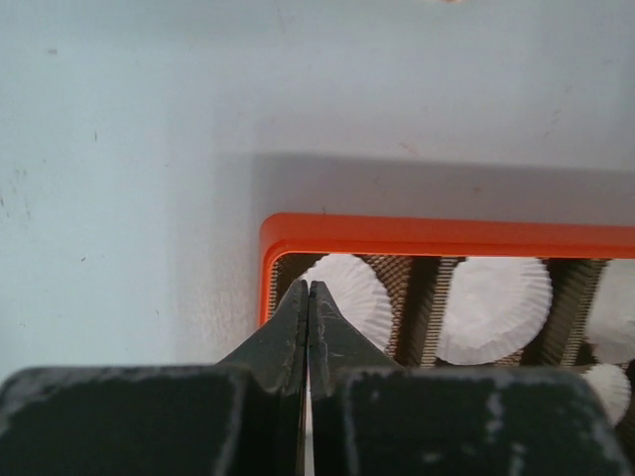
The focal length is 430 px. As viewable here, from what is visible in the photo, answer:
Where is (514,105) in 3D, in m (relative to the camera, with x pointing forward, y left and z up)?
(0.273, -0.126, 0.085)

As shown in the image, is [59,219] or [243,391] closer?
[243,391]

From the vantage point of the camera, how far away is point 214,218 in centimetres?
26.3

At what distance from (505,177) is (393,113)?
9.2 cm

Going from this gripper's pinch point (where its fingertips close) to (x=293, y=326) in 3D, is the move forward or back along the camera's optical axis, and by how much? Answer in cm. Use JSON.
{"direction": "back", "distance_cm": 4.9}

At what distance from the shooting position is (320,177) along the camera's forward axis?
0.874 ft

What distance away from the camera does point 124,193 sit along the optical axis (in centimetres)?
24.9

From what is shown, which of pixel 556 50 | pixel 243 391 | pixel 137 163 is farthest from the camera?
pixel 556 50

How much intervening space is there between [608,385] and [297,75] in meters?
0.342

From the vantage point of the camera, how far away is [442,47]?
9.97 inches

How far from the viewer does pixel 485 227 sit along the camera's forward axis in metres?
0.276

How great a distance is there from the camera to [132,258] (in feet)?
0.862

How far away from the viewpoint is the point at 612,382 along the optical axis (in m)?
0.344

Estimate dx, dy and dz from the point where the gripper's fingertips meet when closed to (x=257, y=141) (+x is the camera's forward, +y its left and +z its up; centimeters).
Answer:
(10.4, 3.3, 7.6)

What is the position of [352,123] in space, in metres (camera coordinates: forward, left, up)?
(0.259, -0.021, 0.069)

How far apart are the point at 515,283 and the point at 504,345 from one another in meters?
0.050

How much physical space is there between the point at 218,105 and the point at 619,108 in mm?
263

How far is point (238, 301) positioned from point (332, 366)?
0.701 ft

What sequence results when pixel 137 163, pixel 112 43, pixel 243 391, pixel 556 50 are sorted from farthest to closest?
pixel 556 50, pixel 137 163, pixel 112 43, pixel 243 391

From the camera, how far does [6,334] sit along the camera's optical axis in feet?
0.873

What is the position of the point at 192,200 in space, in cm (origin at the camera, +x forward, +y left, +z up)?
(25.7, 7.5, 2.2)

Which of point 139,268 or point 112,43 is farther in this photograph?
point 139,268

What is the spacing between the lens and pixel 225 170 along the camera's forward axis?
10.05 inches

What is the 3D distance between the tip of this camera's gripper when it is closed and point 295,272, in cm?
11.6

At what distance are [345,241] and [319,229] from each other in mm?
21

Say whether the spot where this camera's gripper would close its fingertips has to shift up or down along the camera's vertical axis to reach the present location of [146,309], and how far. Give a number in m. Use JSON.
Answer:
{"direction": "down", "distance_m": 0.029}

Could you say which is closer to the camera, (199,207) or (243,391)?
(243,391)
